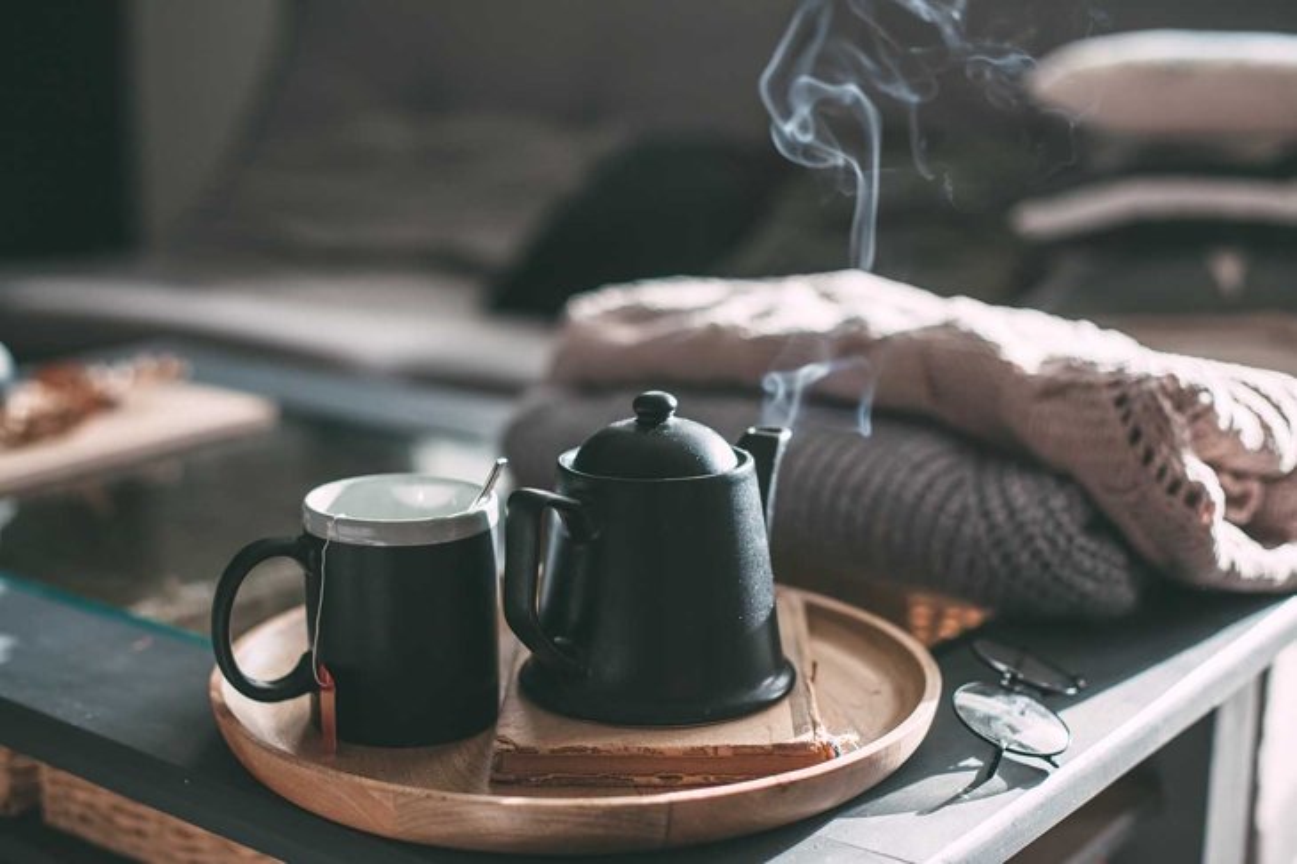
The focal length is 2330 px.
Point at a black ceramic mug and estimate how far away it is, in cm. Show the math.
Location: (386, 610)
Opposite edges: (368, 479), (407, 745)
Apparent size = √((407 - 368)² + (745 - 479)²) = 269 px
Actual size ≈ 12.2 cm
Depth = focal length · actual size / apparent size = 2330 · 12.2 / 269 = 105.7 cm
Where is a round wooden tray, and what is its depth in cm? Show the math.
Location: (583, 818)
Opposite edges: (258, 776), (924, 733)
Apparent size = √((924 - 258)² + (776 - 733)²) = 667 px
Actual size ≈ 29.4 cm
Depth = focal length · actual size / apparent size = 2330 · 29.4 / 667 = 102.7 cm
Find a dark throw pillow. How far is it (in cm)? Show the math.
Location: (644, 219)
Opposite edges: (491, 294), (779, 159)
Apparent size = √((779 - 491)² + (294 - 159)²) = 318 px
Actual size ≈ 36.0 cm
Depth = focal length · actual size / apparent size = 2330 · 36.0 / 318 = 263.8 cm
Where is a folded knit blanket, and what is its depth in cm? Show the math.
Location: (889, 505)
Opposite edges: (521, 415), (1145, 575)
Apparent size = √((1145 - 521)² + (575 - 415)²) = 644 px
Actual size ≈ 34.8 cm
Depth = focal length · actual size / apparent size = 2330 · 34.8 / 644 = 125.9 cm
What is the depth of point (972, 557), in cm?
122.7
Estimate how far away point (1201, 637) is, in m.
1.214
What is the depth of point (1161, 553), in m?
1.223
